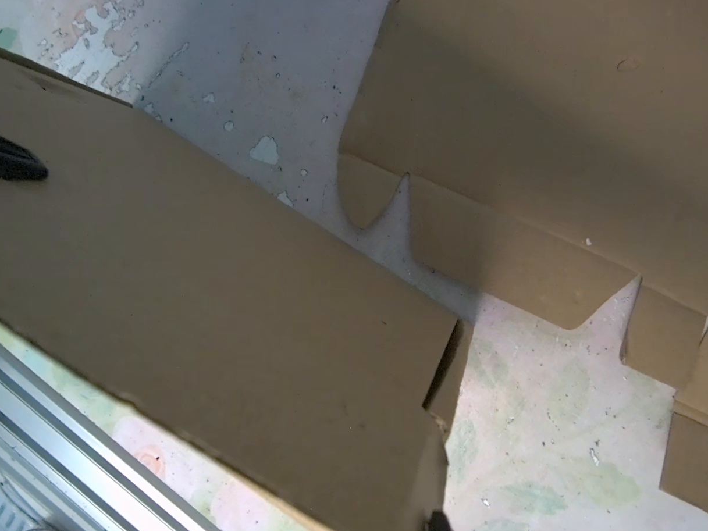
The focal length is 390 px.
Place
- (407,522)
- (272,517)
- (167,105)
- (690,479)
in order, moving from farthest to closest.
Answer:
(167,105) > (272,517) > (690,479) > (407,522)

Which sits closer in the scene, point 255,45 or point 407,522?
point 407,522

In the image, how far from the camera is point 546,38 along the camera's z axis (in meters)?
0.241

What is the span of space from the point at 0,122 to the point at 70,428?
268 millimetres

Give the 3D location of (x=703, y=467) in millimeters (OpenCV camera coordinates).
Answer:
(208, 112, 197)

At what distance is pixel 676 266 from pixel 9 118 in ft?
1.089

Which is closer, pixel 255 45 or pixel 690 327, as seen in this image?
pixel 690 327

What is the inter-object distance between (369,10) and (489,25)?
3.11 inches

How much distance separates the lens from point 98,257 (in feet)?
0.402

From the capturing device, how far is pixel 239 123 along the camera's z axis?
0.998 feet

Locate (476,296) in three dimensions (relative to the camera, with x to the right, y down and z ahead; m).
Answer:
(0.083, 0.020, 0.252)

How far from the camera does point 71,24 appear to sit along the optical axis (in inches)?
13.55

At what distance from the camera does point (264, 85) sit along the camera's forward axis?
298 millimetres

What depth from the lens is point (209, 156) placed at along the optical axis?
29.2 centimetres

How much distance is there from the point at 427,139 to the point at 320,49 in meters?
0.094

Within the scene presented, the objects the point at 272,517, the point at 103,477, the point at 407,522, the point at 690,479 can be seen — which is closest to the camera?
the point at 407,522

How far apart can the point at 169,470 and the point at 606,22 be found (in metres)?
0.424

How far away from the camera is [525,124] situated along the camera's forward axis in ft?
0.799

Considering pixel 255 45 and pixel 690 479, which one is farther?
pixel 255 45

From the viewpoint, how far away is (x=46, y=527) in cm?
35.3

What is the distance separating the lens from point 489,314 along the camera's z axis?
25.0cm

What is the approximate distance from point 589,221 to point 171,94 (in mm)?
301

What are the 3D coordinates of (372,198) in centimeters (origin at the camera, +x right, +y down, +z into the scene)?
(1.5, -4.1, 27.1)
